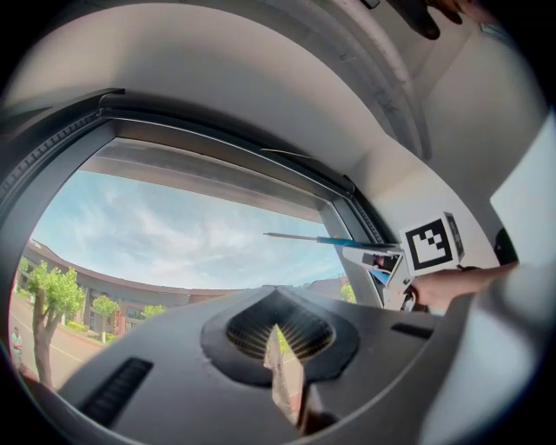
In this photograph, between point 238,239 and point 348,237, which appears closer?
point 238,239

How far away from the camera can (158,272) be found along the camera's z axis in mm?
204

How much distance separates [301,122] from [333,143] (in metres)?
0.150

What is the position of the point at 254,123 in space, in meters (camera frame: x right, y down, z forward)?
(-0.063, -0.290, 0.327)

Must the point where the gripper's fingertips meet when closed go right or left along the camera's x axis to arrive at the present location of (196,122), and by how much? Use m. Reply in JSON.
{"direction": "left", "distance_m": 0.165}

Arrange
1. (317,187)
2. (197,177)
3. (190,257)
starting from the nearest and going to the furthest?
(190,257) < (197,177) < (317,187)

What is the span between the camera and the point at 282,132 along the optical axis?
363 millimetres

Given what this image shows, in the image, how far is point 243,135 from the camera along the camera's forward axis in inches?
9.85

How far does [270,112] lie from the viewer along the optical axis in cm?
30.8

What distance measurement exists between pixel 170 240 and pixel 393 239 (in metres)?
0.630

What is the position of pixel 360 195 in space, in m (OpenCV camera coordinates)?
(0.342, -0.112, 0.472)

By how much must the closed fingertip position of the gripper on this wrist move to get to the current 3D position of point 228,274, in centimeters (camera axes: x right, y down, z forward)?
(-11.5, 6.3, 16.5)

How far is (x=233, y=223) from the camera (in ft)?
1.118

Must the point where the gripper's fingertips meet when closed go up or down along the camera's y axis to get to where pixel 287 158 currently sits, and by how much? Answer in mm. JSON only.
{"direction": "up", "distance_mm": 212}

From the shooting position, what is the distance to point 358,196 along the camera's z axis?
47.1 centimetres

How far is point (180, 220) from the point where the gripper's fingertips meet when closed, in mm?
290

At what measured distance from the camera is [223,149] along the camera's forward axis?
27.8 centimetres

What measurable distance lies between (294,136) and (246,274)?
433 mm

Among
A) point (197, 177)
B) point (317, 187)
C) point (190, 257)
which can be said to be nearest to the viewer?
point (190, 257)

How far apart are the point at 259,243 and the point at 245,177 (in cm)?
19.9

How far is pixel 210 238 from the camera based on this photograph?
29.2 cm

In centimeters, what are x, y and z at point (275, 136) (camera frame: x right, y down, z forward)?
(0.1, -27.2, 37.1)

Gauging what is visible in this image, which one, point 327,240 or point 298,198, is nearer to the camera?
point 327,240

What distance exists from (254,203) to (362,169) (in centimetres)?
48.7

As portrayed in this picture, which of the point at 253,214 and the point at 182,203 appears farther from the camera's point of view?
the point at 253,214

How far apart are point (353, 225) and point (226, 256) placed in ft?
1.407

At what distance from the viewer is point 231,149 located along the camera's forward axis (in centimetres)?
28.0
